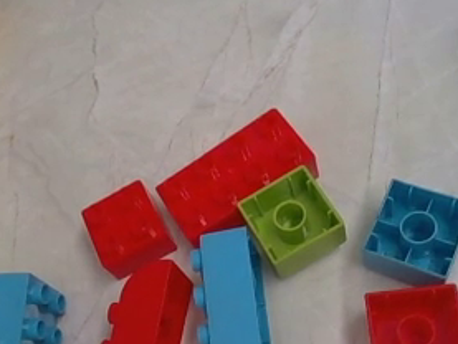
distance camera to the lime green brick located at [295, 224] = 10.7 inches
the blue lego located at [420, 227]_width = 1.2 inches
distance from camera to the blue lego located at [420, 227] = 9.7 inches
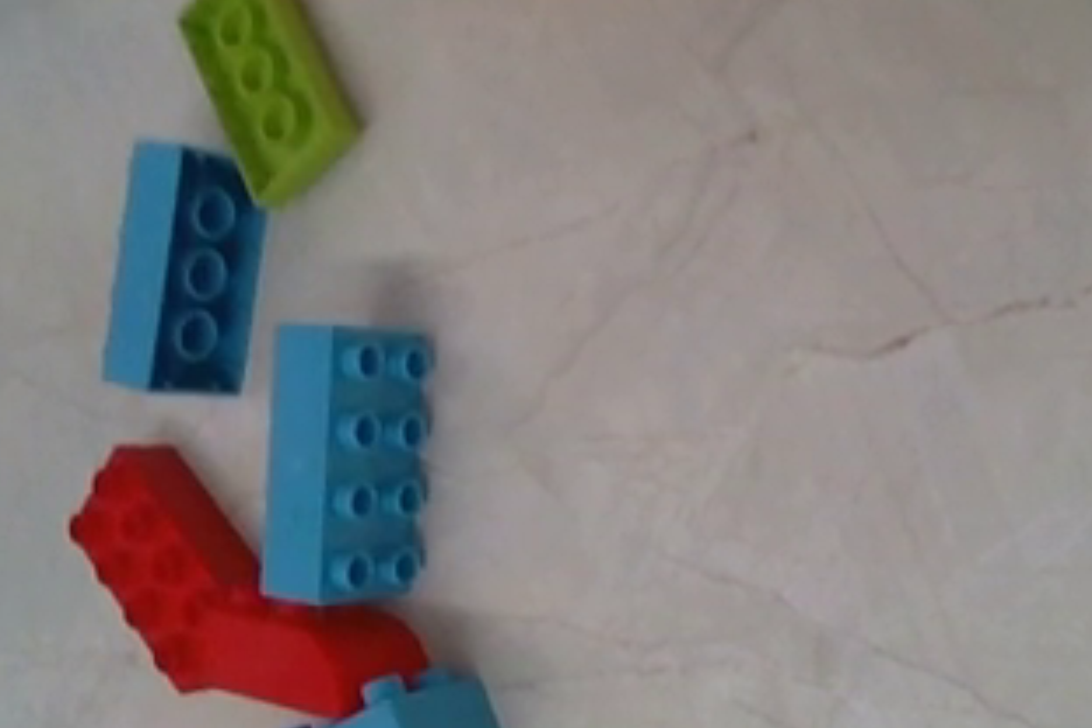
distance camera to the green brick located at [281, 103] = 13.6 inches
the blue brick located at [351, 425]_width = 1.4 inches
distance from camera to the blue brick located at [351, 425] = 12.1 inches
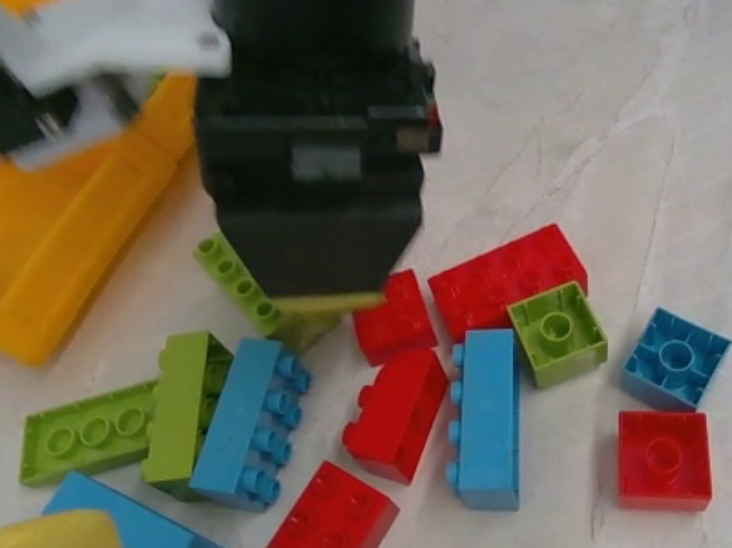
distance camera to the blue lego located at [247, 450] = 10.8 inches
distance from camera to the blue brick located at [486, 432] = 10.3 inches
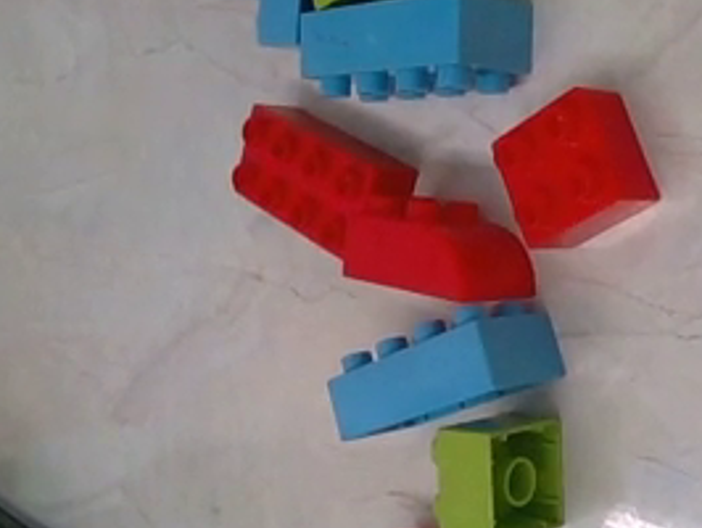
distance camera to the lime green brick located at [500, 463] = 11.0 inches
distance from camera to the red lego located at [571, 165] = 10.2 inches
